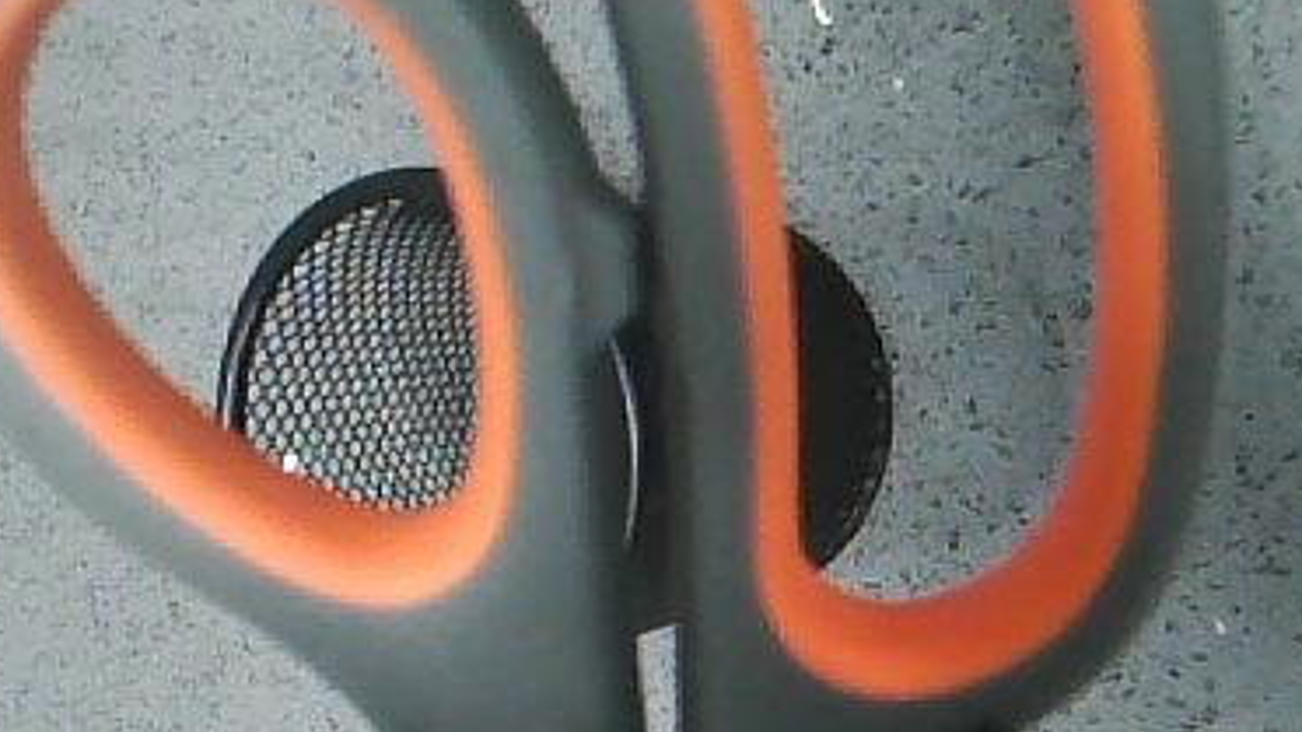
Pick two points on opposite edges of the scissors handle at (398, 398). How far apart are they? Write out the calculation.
True span ≈ 3.8 cm
Opposite edges: (179, 572), (633, 214)
Span in pixels = √((633 − 179)² + (572 − 214)²) = 578 px
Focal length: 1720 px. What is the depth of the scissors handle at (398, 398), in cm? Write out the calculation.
Distance from the camera = focal length × true span / span in pixels = 1720 × 3.8 / 578 = 11.3 cm
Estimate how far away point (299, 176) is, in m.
0.418
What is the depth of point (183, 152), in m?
0.438
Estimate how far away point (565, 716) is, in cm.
11.1
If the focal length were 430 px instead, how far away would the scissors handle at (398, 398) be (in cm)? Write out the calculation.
Distance from the camera = focal length × true span / span in pixels = 430 × 3.8 / 578 = 2.8 cm
